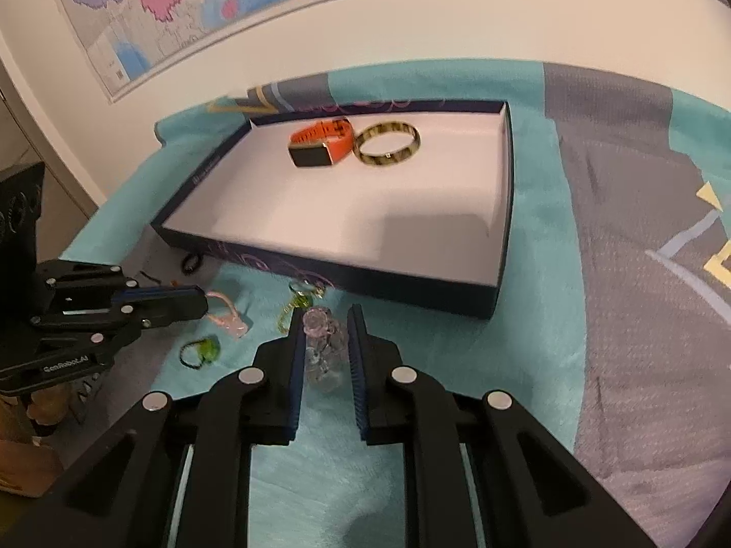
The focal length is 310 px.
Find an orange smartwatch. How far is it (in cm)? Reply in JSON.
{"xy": [323, 143], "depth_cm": 26.7}
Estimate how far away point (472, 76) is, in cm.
27.1
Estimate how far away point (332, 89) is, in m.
0.360
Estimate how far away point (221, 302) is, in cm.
21.8
